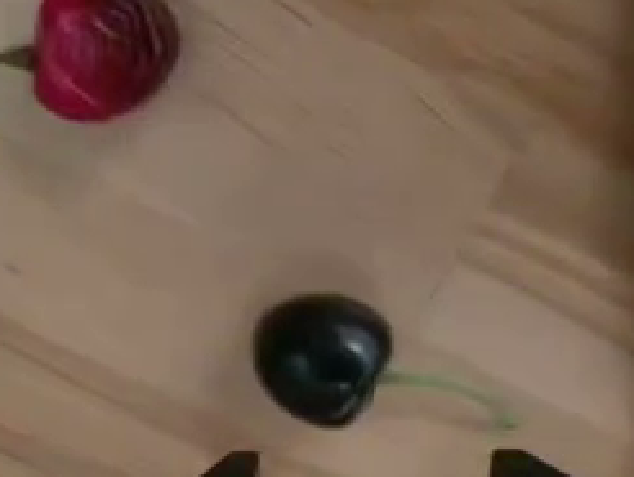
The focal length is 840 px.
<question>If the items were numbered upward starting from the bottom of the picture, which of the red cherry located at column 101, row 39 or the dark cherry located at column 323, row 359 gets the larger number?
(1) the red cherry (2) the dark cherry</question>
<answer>1</answer>
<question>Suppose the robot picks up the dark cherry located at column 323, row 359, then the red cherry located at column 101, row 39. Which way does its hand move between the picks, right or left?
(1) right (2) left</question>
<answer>2</answer>
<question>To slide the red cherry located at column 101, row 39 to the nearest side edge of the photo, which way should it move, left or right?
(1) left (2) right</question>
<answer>1</answer>
